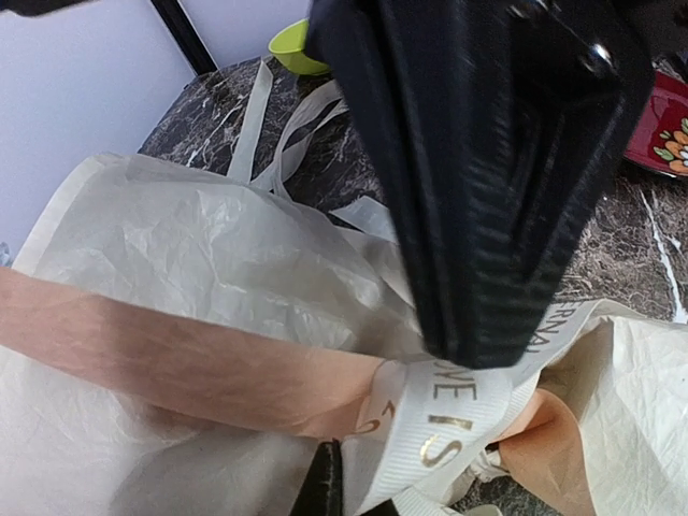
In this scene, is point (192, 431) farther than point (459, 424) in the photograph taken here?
Yes

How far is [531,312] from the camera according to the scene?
0.059 m

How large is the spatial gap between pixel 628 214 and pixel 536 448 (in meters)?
0.192

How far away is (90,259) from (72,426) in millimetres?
60

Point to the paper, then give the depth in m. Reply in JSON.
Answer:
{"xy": [172, 247], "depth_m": 0.130}

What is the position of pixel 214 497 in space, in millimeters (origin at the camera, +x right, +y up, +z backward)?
(-44, -88, -112)

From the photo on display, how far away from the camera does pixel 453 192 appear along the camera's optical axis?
49 mm

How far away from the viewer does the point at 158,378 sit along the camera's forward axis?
0.334ft

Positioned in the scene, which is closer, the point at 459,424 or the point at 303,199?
the point at 459,424

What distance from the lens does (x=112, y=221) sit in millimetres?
122

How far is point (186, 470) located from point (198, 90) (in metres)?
0.568

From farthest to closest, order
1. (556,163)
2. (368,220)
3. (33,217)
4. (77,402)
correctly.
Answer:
(33,217), (368,220), (77,402), (556,163)

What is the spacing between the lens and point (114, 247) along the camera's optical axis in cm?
11.7

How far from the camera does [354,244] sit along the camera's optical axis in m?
0.199

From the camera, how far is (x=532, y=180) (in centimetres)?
6.3

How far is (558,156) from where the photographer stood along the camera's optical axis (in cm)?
6.0

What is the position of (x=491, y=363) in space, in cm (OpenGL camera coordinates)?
(2.7, -1.8, -5.8)

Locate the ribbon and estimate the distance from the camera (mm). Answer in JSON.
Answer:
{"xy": [452, 414], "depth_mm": 72}
